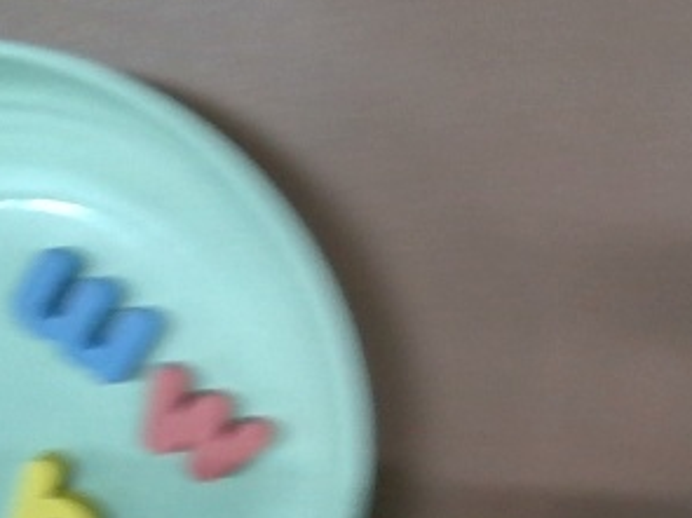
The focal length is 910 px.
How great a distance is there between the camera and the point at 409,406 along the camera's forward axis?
0.257 meters

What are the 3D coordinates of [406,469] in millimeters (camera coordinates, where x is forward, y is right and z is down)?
(259, 18, 61)

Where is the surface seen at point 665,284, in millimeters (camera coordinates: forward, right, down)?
(240, 87, 7)

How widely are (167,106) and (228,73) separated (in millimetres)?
29

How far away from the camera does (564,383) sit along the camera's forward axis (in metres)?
0.248

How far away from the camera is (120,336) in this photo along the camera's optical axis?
0.261 meters

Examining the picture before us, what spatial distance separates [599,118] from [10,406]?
186mm

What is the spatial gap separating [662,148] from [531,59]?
0.139ft

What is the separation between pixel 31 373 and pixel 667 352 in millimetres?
180

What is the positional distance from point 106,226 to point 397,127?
85 millimetres

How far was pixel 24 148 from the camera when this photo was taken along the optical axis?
0.264 meters

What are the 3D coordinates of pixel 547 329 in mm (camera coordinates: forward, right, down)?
(247, 56, 19)

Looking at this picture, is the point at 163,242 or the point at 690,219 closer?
the point at 690,219

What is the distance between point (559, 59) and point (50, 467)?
181mm

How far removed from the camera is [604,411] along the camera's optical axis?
0.246 m

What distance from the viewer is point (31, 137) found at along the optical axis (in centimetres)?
26.2

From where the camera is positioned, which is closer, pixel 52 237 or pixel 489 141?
pixel 489 141

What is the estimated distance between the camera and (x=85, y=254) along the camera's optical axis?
0.873ft

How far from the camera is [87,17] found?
263 millimetres

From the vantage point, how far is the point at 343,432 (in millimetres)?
238
